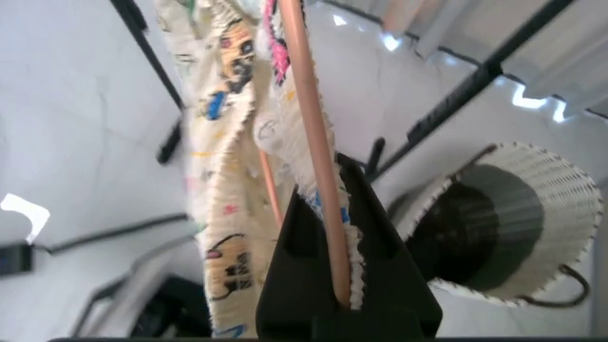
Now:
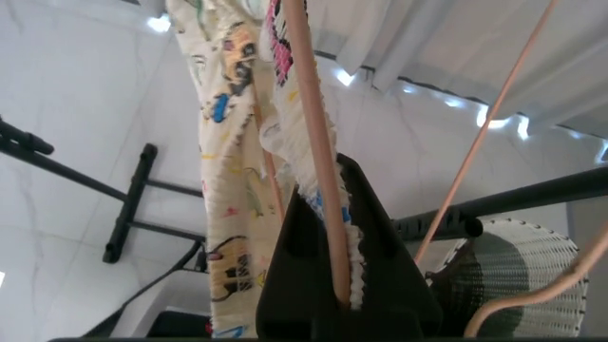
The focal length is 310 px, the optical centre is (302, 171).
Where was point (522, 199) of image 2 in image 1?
[541, 18]
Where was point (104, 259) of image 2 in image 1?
[158, 158]
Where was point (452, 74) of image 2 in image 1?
[493, 48]
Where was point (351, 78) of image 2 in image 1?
[397, 43]
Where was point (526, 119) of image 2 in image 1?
[563, 103]
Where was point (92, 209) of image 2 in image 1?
[153, 119]
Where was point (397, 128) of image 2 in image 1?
[434, 94]
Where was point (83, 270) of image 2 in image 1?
[138, 167]
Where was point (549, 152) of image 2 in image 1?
[583, 138]
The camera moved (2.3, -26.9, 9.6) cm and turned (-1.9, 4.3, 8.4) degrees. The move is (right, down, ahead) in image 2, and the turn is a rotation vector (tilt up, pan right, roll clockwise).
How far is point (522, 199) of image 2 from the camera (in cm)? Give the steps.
Same point in image 1: (541, 18)
Lens distortion: small
With the camera's turn undone = (541, 18) rotated by (1.9, -4.3, -8.4) degrees = (486, -18)
Shift in y = -18 - 199 = -217 px
Pixels from centre = -18 - 171 = -189 px
Depth = (focal length × move down - pixels from centre × move ahead) / shift = (310 × (-26.9) - (-189) × 9.6) / (-217) = (-8339 - (-1814.4)) / (-217) = -6524.6 / (-217) = 30.1 cm
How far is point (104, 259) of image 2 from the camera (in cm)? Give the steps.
Same point in image 1: (158, 158)
Lens distortion: small
With the camera's turn undone = (158, 158) rotated by (1.9, -4.3, -8.4) degrees = (127, 171)
Shift in y = 171 - 259 = -88 px
Pixels from centre = 171 - 171 = 0 px
Depth = (focal length × move down - pixels from centre × move ahead) / shift = (310 × (-26.9) - 0 × 9.6) / (-88) = (-8339 - 0) / (-88) = -8339 / (-88) = 94.8 cm
